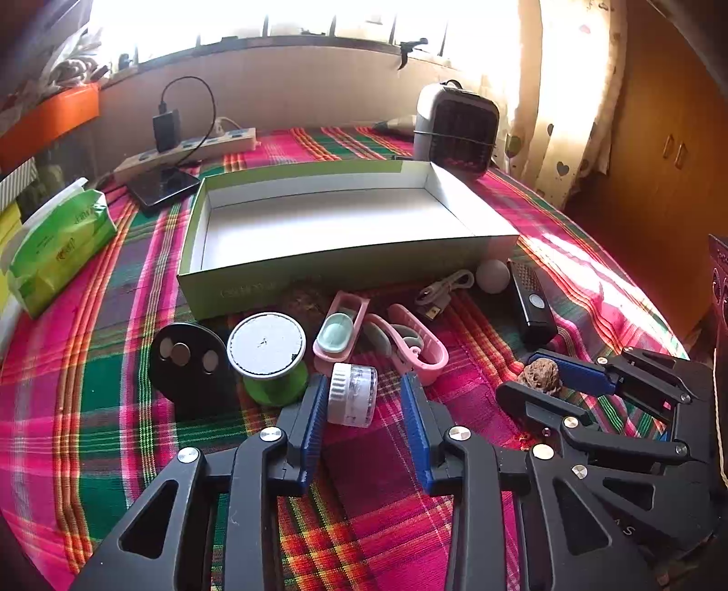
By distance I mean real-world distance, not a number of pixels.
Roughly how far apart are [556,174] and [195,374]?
3.423 ft

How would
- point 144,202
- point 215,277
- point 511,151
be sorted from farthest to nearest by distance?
1. point 511,151
2. point 144,202
3. point 215,277

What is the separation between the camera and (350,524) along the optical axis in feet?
0.297

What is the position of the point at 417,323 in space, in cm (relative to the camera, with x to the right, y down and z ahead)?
(2.8, 0.8, 14.6)

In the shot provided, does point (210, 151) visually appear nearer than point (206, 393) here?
No

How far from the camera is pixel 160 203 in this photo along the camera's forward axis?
0.749ft

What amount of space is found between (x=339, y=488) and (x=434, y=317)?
110 mm

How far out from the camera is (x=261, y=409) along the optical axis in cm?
12.1

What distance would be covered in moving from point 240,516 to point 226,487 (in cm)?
2.1

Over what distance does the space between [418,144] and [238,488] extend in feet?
1.266

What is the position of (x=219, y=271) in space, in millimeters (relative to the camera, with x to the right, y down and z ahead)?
(-73, -19, 129)

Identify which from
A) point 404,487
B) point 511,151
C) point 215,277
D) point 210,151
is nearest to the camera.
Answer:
point 404,487

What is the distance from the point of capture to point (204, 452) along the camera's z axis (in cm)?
10.1

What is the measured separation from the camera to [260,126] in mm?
464

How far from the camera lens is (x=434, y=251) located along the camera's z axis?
0.568ft

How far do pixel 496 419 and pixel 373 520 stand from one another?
8.1cm

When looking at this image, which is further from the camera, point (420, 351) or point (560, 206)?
point (560, 206)

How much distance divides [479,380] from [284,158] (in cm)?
35.7

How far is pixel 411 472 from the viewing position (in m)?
0.109

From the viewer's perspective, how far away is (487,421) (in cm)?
12.8

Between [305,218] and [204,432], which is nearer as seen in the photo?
[204,432]

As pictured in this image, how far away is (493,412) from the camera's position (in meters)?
0.132

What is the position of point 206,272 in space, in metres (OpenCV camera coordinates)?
(-0.080, -0.019, 0.126)
